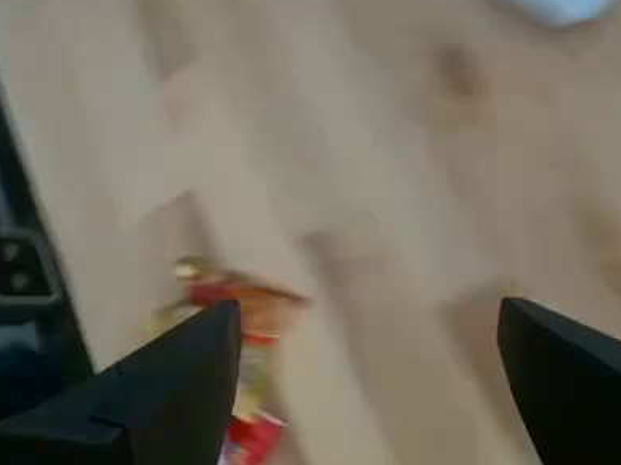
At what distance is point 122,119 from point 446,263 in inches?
8.25

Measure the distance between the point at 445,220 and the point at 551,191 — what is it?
0.167 feet

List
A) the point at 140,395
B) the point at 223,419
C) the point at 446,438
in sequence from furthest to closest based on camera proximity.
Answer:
the point at 446,438
the point at 223,419
the point at 140,395

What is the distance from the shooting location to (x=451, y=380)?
24.2 centimetres

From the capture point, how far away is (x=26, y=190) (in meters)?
0.332

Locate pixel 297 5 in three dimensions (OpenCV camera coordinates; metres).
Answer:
(-0.007, -0.130, 0.297)

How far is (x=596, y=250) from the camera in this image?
23.3cm

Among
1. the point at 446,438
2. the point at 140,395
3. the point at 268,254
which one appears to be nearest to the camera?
the point at 140,395

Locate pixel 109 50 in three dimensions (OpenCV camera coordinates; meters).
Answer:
(-0.126, -0.115, 0.331)

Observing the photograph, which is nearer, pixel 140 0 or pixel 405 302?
pixel 405 302

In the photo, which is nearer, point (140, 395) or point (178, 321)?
point (140, 395)

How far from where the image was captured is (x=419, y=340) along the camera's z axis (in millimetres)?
249

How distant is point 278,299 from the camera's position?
272mm

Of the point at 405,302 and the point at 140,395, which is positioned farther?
the point at 405,302

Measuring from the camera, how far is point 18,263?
0.300 meters

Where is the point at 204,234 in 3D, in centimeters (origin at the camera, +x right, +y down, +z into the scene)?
(-5.8, 0.1, 29.0)

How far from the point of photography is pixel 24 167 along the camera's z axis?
0.335m

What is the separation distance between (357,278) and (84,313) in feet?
0.529

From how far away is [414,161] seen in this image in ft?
0.864

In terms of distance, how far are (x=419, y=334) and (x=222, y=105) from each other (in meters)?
0.167

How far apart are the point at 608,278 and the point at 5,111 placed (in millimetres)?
370

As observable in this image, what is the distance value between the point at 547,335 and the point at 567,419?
0.013 m

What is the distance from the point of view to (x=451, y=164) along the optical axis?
258 mm
